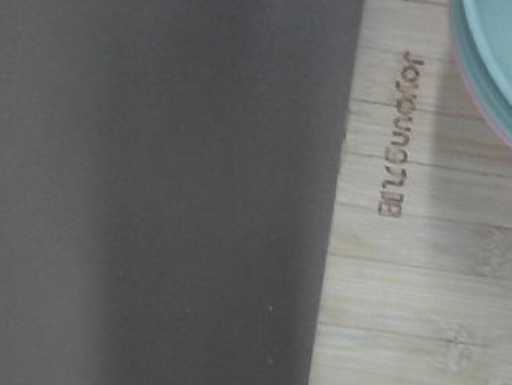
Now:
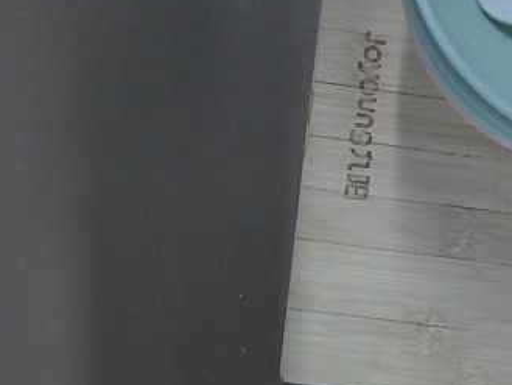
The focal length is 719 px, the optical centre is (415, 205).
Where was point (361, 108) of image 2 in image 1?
[398, 126]
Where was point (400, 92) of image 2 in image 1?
[437, 112]
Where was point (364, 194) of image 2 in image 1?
[398, 211]
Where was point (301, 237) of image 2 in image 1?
[333, 253]
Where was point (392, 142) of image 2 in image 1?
[427, 161]
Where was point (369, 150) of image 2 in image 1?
[404, 168]
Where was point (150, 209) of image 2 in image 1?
[183, 220]
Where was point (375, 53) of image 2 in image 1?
[413, 73]
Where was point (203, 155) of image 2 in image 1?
[237, 168]
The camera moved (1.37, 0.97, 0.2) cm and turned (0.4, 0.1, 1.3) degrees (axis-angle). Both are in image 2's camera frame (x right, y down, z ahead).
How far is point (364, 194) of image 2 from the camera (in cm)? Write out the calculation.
Same point in image 1: (398, 211)
Lens distortion: small
Corrected for the turn = (398, 211) rotated by (-0.4, -0.1, -1.3) degrees = (397, 216)
Disparity in x = 397 − 364 = 33 px
Pixels from centre = 397 − 415 = -18 px
Depth = (focal length × move right − pixels from centre × move ahead) / disparity = (719 × 1.37 − (-18) × 0.2) / 33 = (985.03 − (-3.6)) / 33 = 988.63 / 33 = 30.0 cm
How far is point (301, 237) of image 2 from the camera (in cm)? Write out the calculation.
Same point in image 1: (333, 253)
Lens distortion: small
Corrected for the turn = (333, 253) rotated by (-0.4, -0.1, -1.3) degrees = (333, 260)
Disparity in x = 333 − 301 = 32 px
Pixels from centre = 333 − 415 = -82 px
Depth = (focal length × move right − pixels from centre × move ahead) / disparity = (719 × 1.37 − (-82) × 0.2) / 32 = (985.03 − (-16.4)) / 32 = 1001.43 / 32 = 31.3 cm
